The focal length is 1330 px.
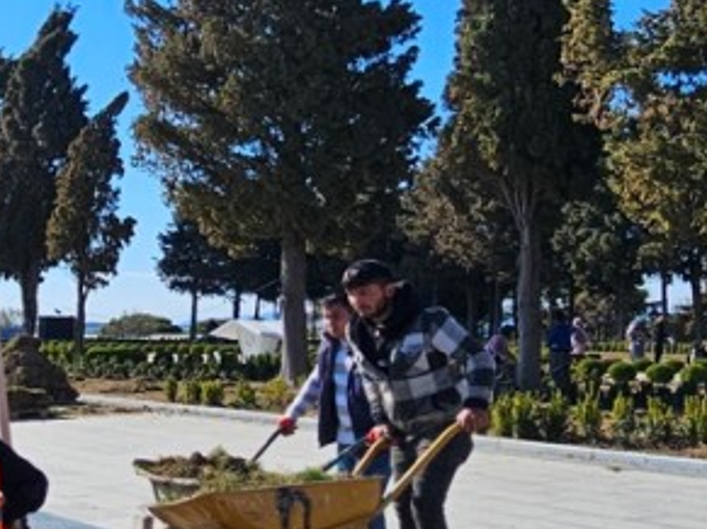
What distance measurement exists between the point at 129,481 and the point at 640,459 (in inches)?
190

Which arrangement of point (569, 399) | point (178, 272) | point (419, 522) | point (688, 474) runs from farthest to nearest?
point (178, 272)
point (569, 399)
point (688, 474)
point (419, 522)

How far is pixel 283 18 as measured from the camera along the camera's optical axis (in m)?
22.4

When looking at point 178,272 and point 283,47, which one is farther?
point 178,272

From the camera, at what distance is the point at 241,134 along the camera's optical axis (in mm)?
22469

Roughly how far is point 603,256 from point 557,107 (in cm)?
2353

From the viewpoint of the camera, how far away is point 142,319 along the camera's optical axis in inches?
3083

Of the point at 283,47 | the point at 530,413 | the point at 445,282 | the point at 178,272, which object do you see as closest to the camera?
the point at 530,413

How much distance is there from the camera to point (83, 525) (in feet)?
26.6

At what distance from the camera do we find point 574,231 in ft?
146

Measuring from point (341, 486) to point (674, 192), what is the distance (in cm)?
1152

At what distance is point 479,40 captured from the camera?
21.3 meters

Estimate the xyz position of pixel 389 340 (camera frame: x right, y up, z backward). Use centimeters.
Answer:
(15, -34, -599)

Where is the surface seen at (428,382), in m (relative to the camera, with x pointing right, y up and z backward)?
(0.31, -0.51, -5.89)

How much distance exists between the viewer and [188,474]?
609cm

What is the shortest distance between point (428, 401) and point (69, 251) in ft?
78.0

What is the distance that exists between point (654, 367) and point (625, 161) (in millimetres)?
7941

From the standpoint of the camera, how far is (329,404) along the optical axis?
712 centimetres

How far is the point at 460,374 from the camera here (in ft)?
19.1

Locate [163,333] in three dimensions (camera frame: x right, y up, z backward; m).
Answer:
(-10.59, -3.88, -73.94)

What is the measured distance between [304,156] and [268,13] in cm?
251

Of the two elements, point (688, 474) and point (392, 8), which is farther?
point (392, 8)

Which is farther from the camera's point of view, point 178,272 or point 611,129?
point 178,272
